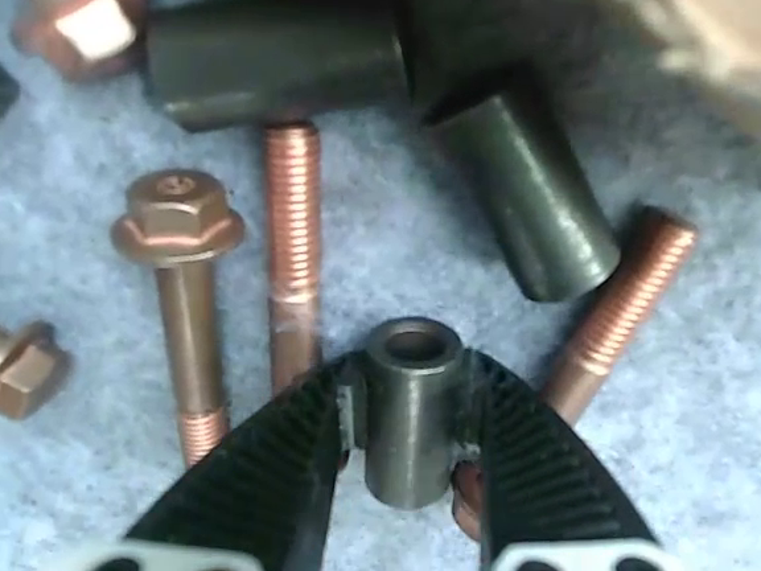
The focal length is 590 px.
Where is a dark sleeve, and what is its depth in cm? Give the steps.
Location: (408, 438)
Opposite edges: (409, 317), (409, 509)
Size in pixels = 509 − 317 = 192 px
Actual size ≈ 3.7 cm
Depth = focal length × actual size ÷ size in pixels = 590 × 3.7 ÷ 192 = 11.4 cm
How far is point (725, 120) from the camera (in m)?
0.093
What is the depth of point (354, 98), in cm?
8.2
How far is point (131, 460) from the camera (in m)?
0.137
